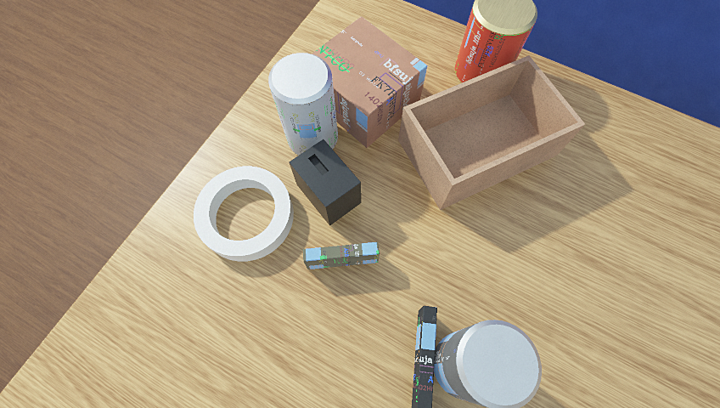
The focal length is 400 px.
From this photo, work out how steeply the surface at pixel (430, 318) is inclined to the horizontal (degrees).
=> approximately 0 degrees
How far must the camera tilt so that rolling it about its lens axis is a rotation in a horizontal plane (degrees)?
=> approximately 22 degrees
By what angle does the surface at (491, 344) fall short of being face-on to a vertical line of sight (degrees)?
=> approximately 0 degrees
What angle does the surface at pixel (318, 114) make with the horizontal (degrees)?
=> approximately 90 degrees
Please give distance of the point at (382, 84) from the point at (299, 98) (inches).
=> approximately 5 inches
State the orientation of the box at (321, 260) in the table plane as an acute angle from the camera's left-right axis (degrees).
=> approximately 6 degrees
